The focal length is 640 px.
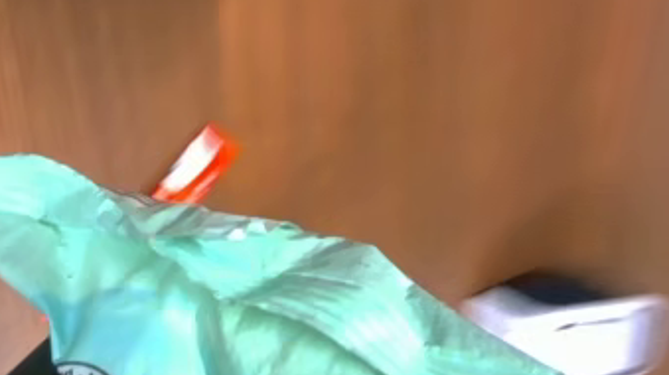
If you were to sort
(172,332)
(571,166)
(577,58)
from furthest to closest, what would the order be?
(571,166)
(577,58)
(172,332)

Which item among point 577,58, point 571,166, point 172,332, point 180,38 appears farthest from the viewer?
point 571,166

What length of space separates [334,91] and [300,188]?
0.071 meters

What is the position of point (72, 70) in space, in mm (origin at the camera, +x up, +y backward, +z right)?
(64, -332, -145)

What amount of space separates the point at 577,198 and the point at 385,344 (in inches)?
23.39

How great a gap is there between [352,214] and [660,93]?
11.63 inches

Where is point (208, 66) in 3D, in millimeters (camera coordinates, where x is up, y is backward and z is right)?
(73, -377, -76)

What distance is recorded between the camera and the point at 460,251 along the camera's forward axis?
1.884ft

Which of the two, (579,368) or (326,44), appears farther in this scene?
(579,368)

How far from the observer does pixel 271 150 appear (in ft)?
1.403

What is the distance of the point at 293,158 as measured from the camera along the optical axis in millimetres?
439

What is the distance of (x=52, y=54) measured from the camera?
322 mm

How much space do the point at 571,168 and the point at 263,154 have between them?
1.034ft

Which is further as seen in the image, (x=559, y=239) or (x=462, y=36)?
(x=559, y=239)

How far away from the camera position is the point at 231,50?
0.382 metres

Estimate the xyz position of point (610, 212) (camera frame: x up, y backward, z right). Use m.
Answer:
(-0.021, -0.664, 0.256)

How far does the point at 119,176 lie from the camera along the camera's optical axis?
37.2 cm

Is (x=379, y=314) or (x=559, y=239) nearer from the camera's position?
(x=379, y=314)

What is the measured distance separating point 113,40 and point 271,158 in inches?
5.37

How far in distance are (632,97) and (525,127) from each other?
0.121 m

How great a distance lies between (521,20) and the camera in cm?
50.9

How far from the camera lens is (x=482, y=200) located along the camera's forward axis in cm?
56.4

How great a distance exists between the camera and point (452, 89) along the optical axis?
49.7cm
